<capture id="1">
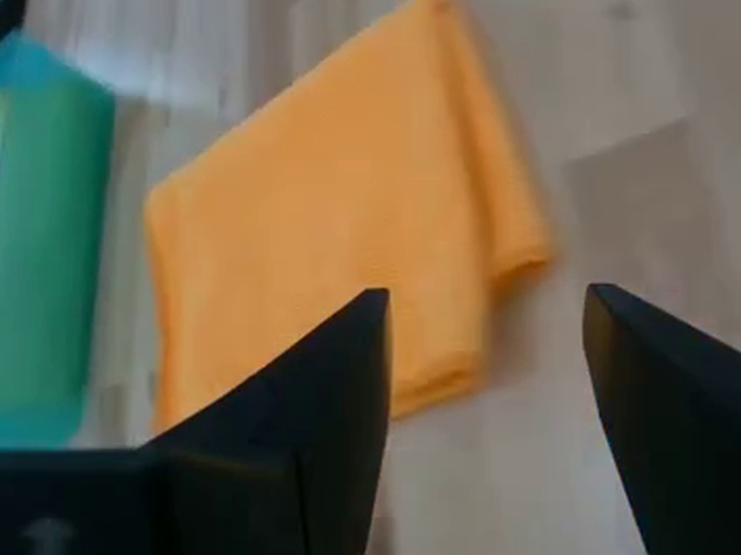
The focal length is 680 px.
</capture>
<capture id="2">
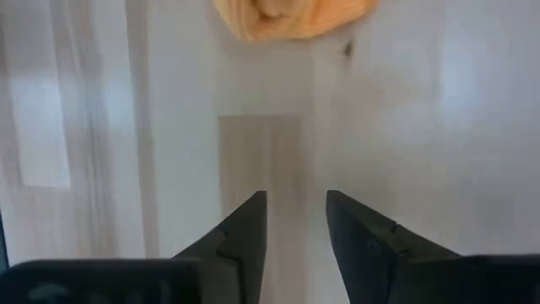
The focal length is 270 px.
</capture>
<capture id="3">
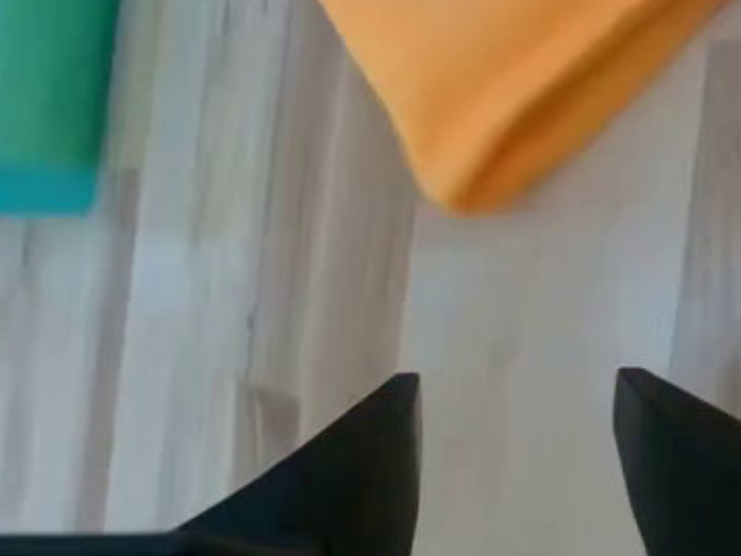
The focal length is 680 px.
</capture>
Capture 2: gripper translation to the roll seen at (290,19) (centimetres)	left by 0.3, then up by 6.7, then forward by 2.6
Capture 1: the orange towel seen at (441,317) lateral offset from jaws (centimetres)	left by 0.4
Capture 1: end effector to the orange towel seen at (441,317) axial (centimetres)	10.4
